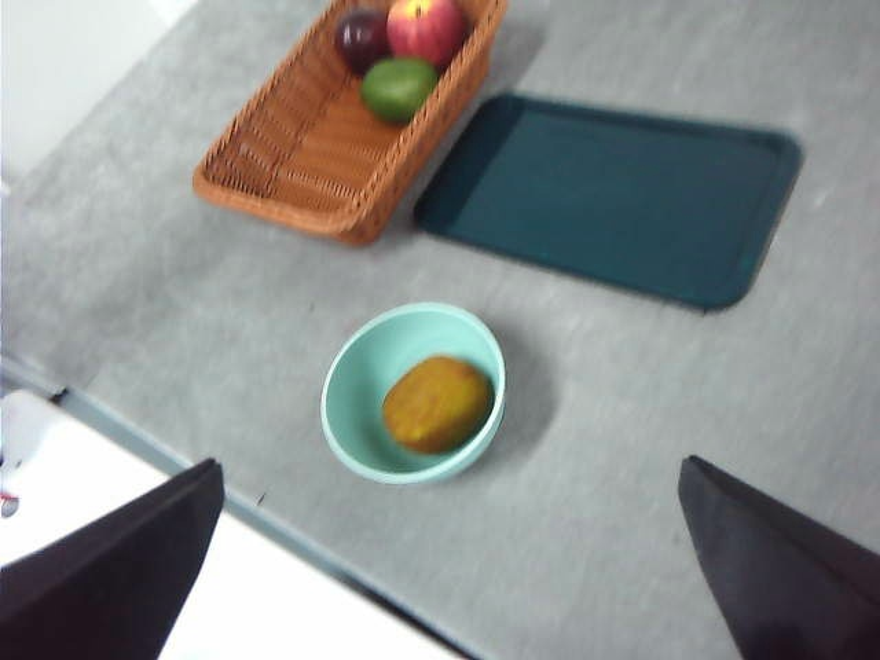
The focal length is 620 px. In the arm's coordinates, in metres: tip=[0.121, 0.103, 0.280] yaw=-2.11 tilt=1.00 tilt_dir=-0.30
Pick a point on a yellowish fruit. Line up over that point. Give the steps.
Yellowish fruit: at (437, 402)
Going straight down, the gripper lands at: (616, 643)
Gap right in the picture ≈ -0.087 m
Gap up in the picture ≈ 0.134 m
Picture right, in the arm's axes = (cos(yaw), sin(yaw)) = (cos(-2.11), sin(-2.11)) = (-0.513, -0.858)
Picture up, in the arm's axes = (-sin(yaw), cos(yaw)) = (0.858, -0.513)
Move = gap right * picture right + gap up * picture up = -0.087 * (-0.513, -0.858) + 0.134 * (0.858, -0.513) = (0.160, 0.006) m
Target = tip + move = (0.121, 0.103) + (0.160, 0.006) = (0.281, 0.109) m
Length of the move = sqrt(0.160^2 + 0.006^2) = 0.160 m
Lined up before the move (within 0.02 m)? 0.160 >= 0.02, so no
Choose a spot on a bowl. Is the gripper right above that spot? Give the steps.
Bowl: at (360, 373)
Going straight down, the gripper lands at: (616, 643)
Gap right in the picture ≈ -0.150 m
Gap up in the picture ≈ 0.171 m
Picture right, in the arm's axes = (cos(yaw), sin(yaw)) = (cos(-2.11), sin(-2.11)) = (-0.513, -0.858)
Picture up, in the arm's axes = (-sin(yaw), cos(yaw)) = (0.858, -0.513)
Move = gap right * picture right + gap up * picture up = -0.150 * (-0.513, -0.858) + 0.171 * (0.858, -0.513) = (0.224, 0.041) m
Target = tip + move = (0.121, 0.103) + (0.224, 0.041) = (0.345, 0.144) m
Length of the move = sqrt(0.224^2 + 0.041^2) = 0.228 m
Lined up (within 0.02 m)? 0.228 >= 0.02, so no
